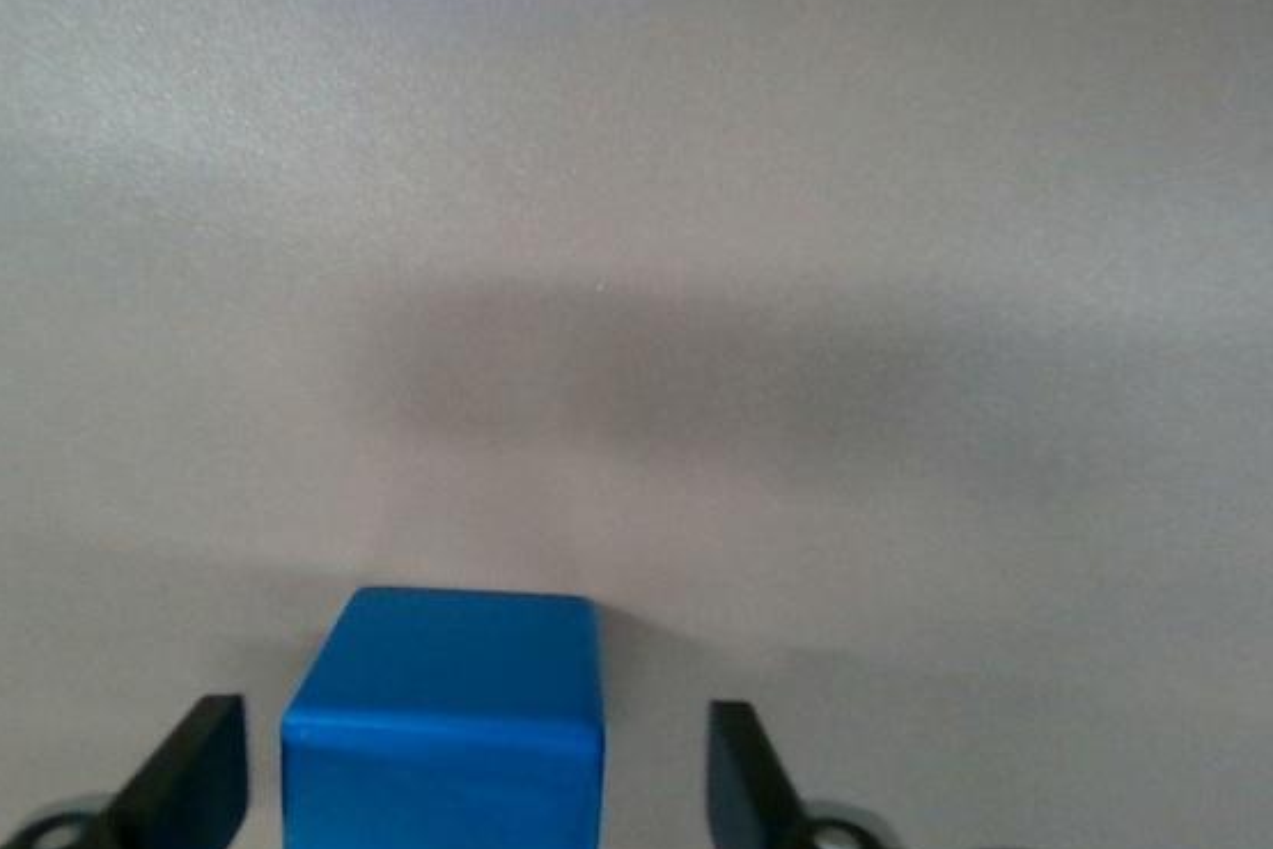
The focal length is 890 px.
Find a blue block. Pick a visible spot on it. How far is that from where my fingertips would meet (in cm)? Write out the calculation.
Where the fingertips would meet: at (486, 730), depth ≈ 16.4 cm
Blue block: at (443, 726), depth ≈ 13.1 cm
Forward = object depth − fingertip depth = 13.1 − 16.4 = -3.3 cm
Right of the fingertips ≈ -0.4 cm
Down from the fingertips ≈ -1.3 cm
Total distance = √(forward² + right² + down²) = √((-3.3)² + (-0.4)² + (-1.3)²) = 3.6 cm
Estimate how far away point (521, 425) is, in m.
0.17
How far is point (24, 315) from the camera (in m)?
0.17
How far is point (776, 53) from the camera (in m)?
0.16
